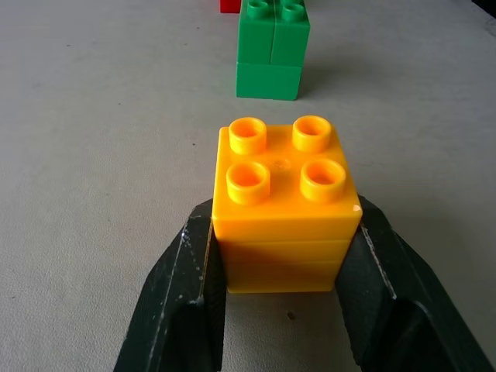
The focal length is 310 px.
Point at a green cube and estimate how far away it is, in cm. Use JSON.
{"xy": [273, 81], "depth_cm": 15.4}
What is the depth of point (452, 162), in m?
0.135
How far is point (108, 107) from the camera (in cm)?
15.2
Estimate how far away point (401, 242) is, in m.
0.066
